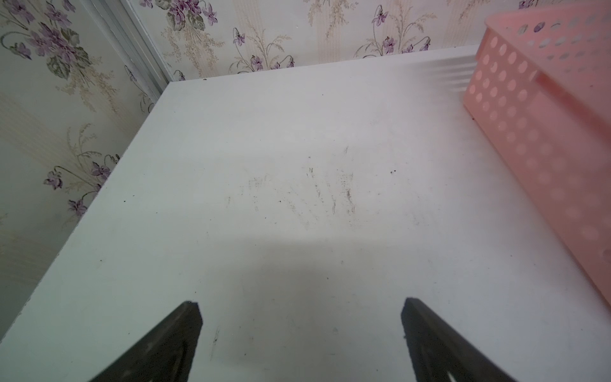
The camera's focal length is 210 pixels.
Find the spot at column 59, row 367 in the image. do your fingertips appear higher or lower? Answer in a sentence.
In the image, the fingertips appear higher than the spot at column 59, row 367.
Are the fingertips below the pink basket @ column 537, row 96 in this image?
Yes.
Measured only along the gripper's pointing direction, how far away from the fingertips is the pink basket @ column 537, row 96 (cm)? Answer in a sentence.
The remaining forward travel before the fingers are even with the pink basket @ column 537, row 96 is 11.6 cm.
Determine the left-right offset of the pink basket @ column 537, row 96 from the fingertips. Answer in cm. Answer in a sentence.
Measured sideways from the fingers, the position of the pink basket @ column 537, row 96 is 18.4 cm right.
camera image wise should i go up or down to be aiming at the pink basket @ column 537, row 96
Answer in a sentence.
From the wrist cam's viewpoint, getting the tool on the pink basket @ column 537, row 96 means going up.
